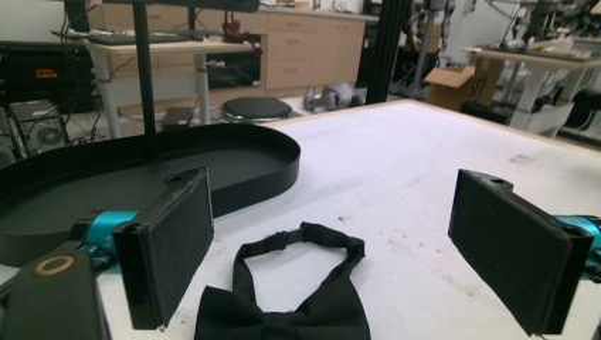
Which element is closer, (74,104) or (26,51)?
(26,51)

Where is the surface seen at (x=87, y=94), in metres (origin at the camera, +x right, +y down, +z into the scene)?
(-1.666, -0.594, 2.381)

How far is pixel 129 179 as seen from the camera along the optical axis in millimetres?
323

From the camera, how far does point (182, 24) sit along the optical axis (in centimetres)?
232.4

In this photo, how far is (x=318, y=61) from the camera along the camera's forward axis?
3451 mm

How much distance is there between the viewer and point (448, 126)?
23.49 inches

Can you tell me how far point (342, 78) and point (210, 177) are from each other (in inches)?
144.66

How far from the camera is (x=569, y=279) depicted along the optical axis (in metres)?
0.06

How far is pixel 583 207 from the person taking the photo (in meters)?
0.35

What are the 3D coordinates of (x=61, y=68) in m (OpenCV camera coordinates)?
(-1.741, -0.740, 2.221)

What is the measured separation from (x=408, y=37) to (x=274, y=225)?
4284mm

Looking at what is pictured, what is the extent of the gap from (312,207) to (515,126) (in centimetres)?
207.0

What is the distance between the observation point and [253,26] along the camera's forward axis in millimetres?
2804

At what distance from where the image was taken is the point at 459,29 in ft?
12.77

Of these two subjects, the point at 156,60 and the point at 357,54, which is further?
the point at 357,54

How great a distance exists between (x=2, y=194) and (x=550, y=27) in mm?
3194

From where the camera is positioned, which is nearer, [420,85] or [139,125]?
[139,125]

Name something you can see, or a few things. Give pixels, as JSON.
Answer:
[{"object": "bow tie", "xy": [284, 319]}]
